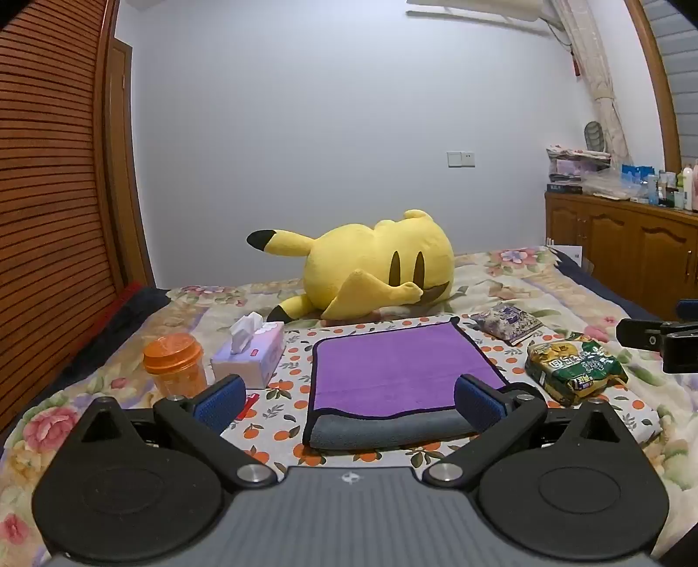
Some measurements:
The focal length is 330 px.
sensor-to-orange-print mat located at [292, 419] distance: 42.0 cm
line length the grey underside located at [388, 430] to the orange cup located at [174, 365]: 26.3 cm
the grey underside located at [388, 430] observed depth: 35.8 cm
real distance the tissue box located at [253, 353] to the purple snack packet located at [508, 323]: 46.6 cm
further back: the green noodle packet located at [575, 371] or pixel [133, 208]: pixel [133, 208]
